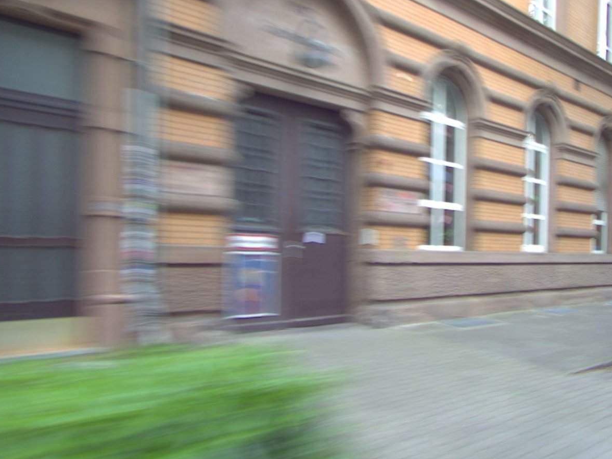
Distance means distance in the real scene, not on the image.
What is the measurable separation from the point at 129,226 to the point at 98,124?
3.56 feet

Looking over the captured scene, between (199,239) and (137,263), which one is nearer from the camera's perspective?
(137,263)

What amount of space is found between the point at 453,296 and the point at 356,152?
3099 mm

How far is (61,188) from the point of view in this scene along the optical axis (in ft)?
19.1

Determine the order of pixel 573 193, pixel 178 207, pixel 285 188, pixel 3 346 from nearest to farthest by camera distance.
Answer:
pixel 3 346
pixel 178 207
pixel 285 188
pixel 573 193

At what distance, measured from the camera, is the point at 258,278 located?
7.45 m

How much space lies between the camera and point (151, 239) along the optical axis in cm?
603

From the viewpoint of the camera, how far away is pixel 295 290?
780cm

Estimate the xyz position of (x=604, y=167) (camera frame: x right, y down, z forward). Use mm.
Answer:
(7589, -1515, 12561)

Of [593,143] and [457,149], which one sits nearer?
[457,149]

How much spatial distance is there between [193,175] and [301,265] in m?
2.26

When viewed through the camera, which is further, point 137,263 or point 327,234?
point 327,234

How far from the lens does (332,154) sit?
835 centimetres

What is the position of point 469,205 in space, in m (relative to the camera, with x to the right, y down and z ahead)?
(3.17, -0.45, 9.75)

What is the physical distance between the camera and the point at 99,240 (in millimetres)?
5817

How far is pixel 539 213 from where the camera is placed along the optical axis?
11.5 m

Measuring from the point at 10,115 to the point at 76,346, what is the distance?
2375 millimetres

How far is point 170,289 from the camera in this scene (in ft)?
20.2

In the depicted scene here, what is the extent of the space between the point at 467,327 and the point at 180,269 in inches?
181

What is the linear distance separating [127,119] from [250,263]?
2.46 metres

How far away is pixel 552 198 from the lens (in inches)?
458

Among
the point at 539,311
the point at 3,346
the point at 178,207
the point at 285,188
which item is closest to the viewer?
the point at 3,346

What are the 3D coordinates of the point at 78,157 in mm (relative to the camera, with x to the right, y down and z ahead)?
(-2427, -733, 5863)
